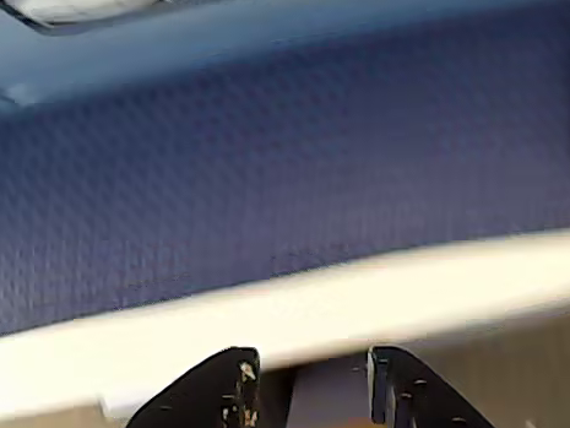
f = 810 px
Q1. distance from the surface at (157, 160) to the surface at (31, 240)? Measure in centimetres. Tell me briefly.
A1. Close to 6.4 cm.

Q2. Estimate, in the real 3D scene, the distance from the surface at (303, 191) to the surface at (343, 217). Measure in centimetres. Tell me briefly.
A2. 1.9 cm

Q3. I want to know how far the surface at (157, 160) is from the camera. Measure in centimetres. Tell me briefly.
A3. The camera is 32.6 cm from the surface at (157, 160).

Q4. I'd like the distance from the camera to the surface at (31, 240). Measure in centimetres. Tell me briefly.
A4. The surface at (31, 240) sits about 33.2 cm away.

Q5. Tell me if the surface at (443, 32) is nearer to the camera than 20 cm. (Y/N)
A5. N

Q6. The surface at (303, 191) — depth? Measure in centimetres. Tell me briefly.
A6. Looks like 32.5 cm.

